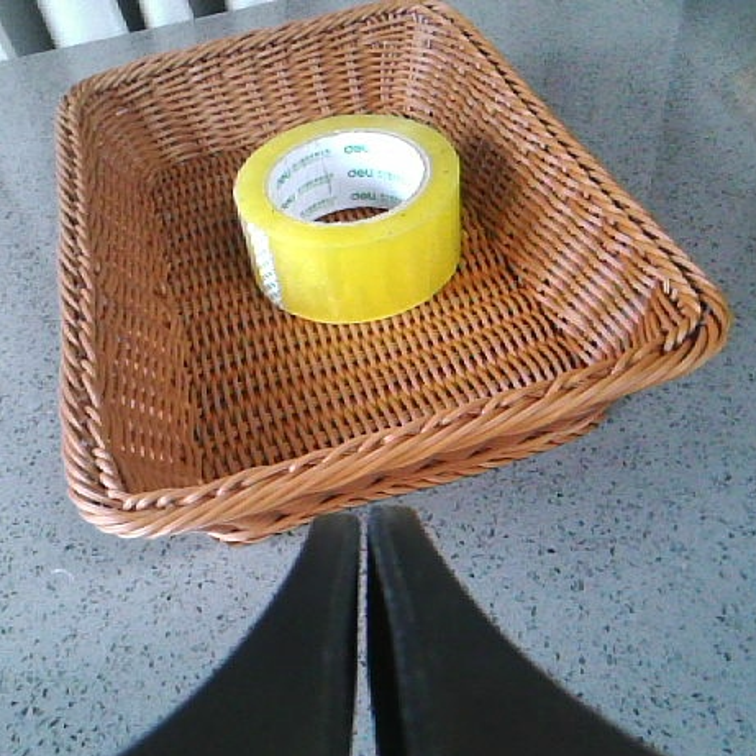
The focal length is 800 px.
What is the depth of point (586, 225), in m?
0.355
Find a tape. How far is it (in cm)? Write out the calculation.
Pixel: (368, 269)
Opposite edges: (240, 218), (459, 218)
Span in the image = 459 - 240 = 219 px
Real span ≈ 10.2 cm
Distance = focal length × real span / span in the image = 800 × 10.2 / 219 = 37.3 cm
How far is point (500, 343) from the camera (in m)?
0.365
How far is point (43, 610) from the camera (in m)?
0.308
